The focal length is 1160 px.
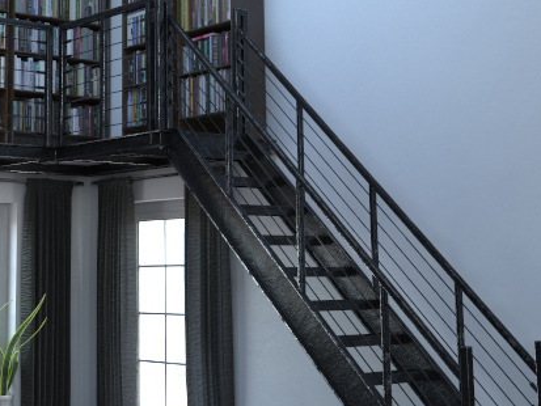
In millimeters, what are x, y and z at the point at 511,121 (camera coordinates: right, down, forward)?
(1252, -433, 6180)

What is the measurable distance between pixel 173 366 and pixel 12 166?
1.85m

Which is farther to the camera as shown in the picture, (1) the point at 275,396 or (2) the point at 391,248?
(1) the point at 275,396

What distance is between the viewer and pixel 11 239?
8.56m

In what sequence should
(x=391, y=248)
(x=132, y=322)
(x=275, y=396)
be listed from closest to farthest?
1. (x=391, y=248)
2. (x=275, y=396)
3. (x=132, y=322)

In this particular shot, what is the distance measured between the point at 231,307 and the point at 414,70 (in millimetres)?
2070

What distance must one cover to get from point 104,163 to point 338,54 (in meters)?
1.91

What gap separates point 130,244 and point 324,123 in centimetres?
228

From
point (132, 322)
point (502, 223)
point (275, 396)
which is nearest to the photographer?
point (502, 223)

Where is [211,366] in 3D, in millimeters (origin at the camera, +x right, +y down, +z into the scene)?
(-389, 1050, 7685)

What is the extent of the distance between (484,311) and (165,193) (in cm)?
302

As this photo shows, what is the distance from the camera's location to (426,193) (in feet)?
21.6

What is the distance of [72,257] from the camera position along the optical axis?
884 centimetres

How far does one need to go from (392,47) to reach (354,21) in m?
0.35

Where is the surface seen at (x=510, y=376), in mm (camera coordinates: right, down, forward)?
(1210, 870, 6175)

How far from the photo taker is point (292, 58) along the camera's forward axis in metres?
7.38

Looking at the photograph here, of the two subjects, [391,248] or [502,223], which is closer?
[502,223]

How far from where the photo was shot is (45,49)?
25.2 ft

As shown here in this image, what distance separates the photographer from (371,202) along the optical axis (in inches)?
255

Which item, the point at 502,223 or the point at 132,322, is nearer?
the point at 502,223

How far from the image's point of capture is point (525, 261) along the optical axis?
6.11 meters

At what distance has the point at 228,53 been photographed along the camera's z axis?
7.46 meters

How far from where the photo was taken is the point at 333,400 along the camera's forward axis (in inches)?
278
